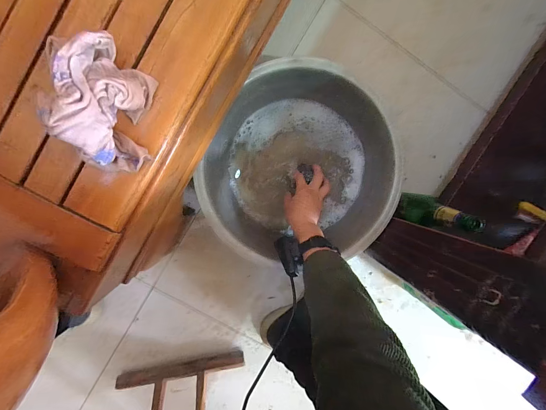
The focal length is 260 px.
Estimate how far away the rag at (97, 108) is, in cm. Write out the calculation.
Edges: (104, 30), (105, 170)
Real size ≈ 12.5 cm
Size in the image = √((105 − 104)² + (170 − 30)²) = 140 px
Distance = focal length × real size ÷ size in the image = 260 × 12.5 ÷ 140 = 23.2 cm
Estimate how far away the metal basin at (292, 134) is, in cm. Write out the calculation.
Edges: (193, 179), (402, 179)
Real size ≈ 46.0 cm
Size in the image = 402 − 193 = 209 px
Distance = focal length × real size ÷ size in the image = 260 × 46.0 ÷ 209 = 57.2 cm
